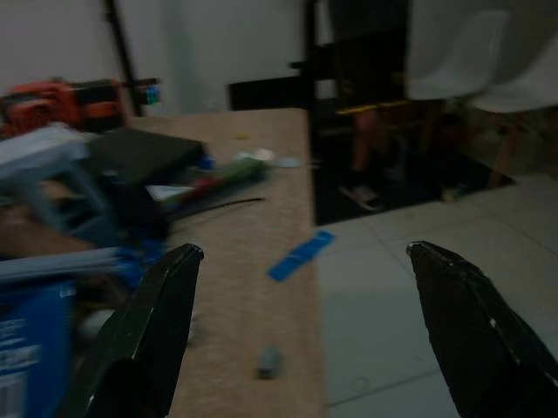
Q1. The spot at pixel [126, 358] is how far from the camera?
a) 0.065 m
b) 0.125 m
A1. a)

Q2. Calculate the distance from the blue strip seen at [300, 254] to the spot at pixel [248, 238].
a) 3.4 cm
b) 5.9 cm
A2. b)

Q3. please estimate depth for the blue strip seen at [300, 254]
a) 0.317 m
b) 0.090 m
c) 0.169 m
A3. a)

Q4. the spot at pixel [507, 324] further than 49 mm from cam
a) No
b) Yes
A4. b)

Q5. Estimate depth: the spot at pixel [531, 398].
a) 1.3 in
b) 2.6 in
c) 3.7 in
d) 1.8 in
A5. b)

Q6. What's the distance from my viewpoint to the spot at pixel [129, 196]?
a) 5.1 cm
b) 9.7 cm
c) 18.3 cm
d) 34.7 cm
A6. d)

